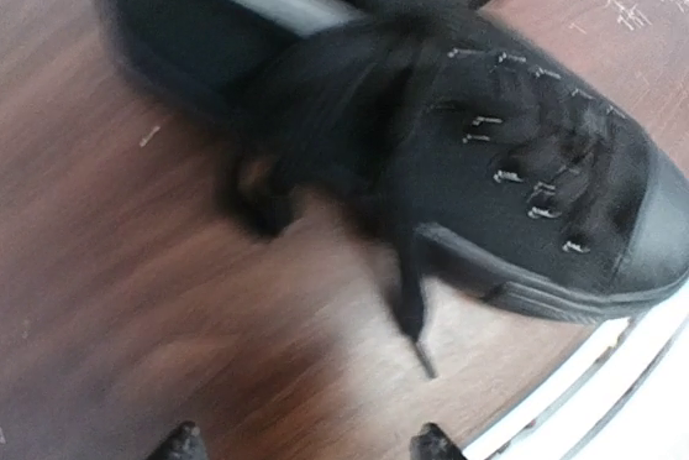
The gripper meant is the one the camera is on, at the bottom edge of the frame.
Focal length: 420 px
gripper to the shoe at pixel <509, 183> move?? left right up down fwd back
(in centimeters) The fingertips need to go 6.0 cm right, 5.2 cm up and 4.8 cm forward.
